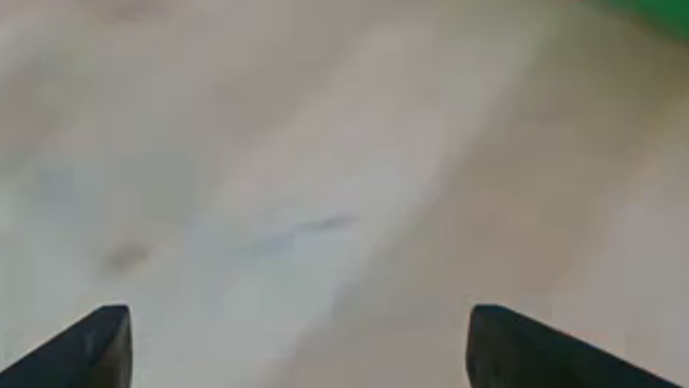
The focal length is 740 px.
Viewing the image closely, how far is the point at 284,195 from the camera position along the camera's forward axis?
0.224 m

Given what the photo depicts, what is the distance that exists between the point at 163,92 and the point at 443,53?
0.330 ft

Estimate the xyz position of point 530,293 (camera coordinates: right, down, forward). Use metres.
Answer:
(0.053, 0.029, 0.227)

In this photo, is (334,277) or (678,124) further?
(678,124)

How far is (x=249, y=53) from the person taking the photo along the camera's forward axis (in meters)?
0.248

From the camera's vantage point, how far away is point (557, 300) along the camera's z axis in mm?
228

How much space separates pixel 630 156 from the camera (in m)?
0.265

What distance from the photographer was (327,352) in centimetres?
20.2

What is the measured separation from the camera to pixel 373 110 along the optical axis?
0.249 m

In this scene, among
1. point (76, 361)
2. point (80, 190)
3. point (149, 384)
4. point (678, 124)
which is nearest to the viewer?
point (76, 361)

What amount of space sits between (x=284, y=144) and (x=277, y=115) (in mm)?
11

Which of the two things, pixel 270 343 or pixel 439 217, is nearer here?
pixel 270 343

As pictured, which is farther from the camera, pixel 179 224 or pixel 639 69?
pixel 639 69

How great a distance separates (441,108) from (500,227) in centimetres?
4.6

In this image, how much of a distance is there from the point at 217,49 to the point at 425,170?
0.260 feet

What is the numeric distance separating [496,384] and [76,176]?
0.149 meters

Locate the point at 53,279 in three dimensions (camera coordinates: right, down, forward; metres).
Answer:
(-0.079, 0.023, 0.192)

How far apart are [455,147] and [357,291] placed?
0.064 m

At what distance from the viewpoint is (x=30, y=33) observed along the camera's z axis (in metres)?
0.231

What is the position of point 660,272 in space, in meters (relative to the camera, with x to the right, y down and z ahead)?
(0.095, 0.024, 0.243)

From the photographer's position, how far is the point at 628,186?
257 mm

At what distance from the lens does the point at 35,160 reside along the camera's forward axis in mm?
209

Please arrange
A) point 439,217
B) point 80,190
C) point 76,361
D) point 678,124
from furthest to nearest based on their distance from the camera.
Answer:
point 678,124, point 439,217, point 80,190, point 76,361
